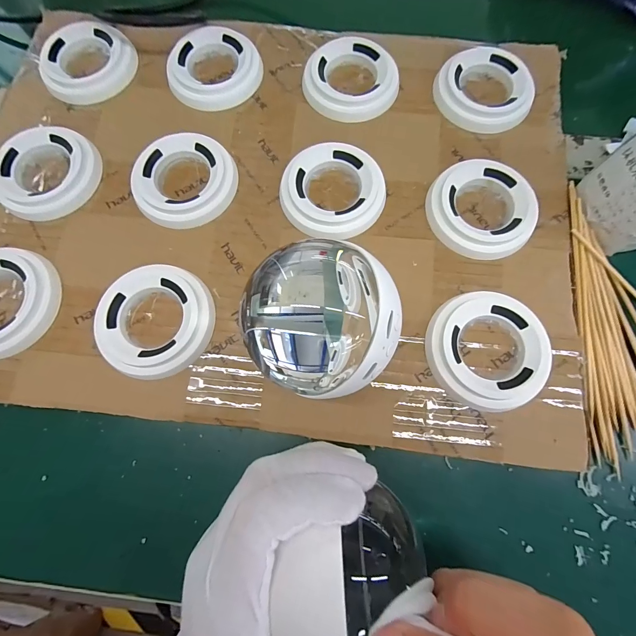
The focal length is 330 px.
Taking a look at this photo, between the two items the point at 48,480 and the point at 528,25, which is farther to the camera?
the point at 528,25

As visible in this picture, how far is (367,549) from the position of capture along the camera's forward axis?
14.1cm

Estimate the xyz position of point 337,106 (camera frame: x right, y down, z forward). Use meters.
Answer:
(0.014, -0.157, 0.248)

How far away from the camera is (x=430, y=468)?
0.199m

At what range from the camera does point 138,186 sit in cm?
23.0

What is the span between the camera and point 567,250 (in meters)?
0.224

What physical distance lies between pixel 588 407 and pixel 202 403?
0.767 ft

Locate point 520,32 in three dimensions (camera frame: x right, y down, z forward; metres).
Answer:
(0.231, -0.327, 0.381)

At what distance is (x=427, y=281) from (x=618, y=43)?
0.345 m

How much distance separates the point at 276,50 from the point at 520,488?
0.360 metres

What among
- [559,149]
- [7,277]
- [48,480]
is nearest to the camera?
[48,480]

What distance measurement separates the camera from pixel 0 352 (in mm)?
201

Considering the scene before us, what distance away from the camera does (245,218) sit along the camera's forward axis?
0.232m

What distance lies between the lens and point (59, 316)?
21.5 cm

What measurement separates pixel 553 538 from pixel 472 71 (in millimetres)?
324

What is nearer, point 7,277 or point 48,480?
point 48,480

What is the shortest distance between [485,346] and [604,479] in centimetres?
10.2

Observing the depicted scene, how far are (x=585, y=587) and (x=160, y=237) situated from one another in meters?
0.328

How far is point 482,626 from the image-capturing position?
0.345ft

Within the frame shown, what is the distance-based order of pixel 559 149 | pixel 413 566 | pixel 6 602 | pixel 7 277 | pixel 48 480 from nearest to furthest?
pixel 413 566 → pixel 48 480 → pixel 7 277 → pixel 559 149 → pixel 6 602

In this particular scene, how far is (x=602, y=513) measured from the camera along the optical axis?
0.630 ft

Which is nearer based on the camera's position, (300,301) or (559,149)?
(300,301)

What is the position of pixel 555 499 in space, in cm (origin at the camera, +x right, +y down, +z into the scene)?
(13.9, 10.6, 19.5)
